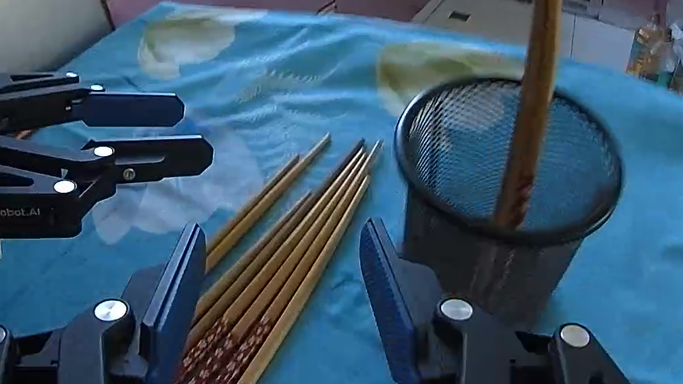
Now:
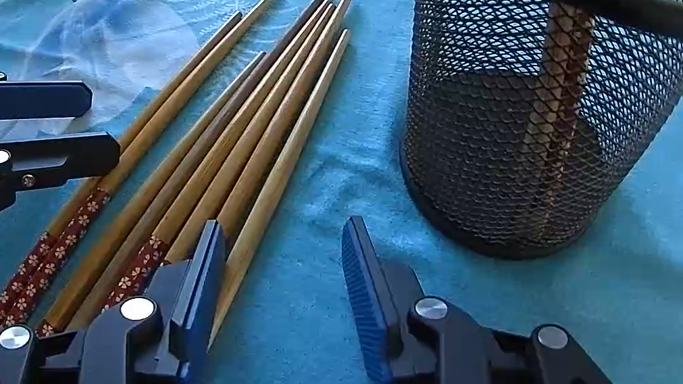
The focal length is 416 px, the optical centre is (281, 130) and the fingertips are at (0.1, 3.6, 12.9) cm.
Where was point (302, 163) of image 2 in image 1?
[327, 274]
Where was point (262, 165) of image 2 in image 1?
[300, 275]
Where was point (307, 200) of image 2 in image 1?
[329, 302]
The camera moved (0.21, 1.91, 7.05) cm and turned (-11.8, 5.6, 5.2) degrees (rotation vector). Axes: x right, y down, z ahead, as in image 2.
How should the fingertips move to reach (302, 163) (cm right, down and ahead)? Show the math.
In image 1: (327, 274)
Lens distortion: too large to triangulate
Estimated depth ≈ 14.9 cm
Right of the camera = (x - centre x) · depth / focal length = (302 - 281) · 14.9 / 416 = 0.8 cm
Down from the camera = (y - centre y) · depth / focal length = (163 - 130) · 14.9 / 416 = 1.2 cm
Offset = (right, down, depth) - fingertips = (0.8, 1.2, 14.9) - (0.1, 3.6, 12.9) = (0.7, -2.4, 2.0) cm
Between the fingers? no
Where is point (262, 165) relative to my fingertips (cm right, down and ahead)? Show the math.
In image 1: (300, 275)
Lens distortion: too large to triangulate
Estimated depth ≈ 14.8 cm
Right of the camera = (x - centre x) · depth / focal length = (262 - 281) · 14.8 / 416 = -0.7 cm
Down from the camera = (y - centre y) · depth / focal length = (165 - 130) · 14.8 / 416 = 1.2 cm
Offset = (right, down, depth) - fingertips = (-0.7, 1.2, 14.8) - (0.1, 3.6, 12.9) = (-0.8, -2.4, 1.9) cm
Between the fingers? no
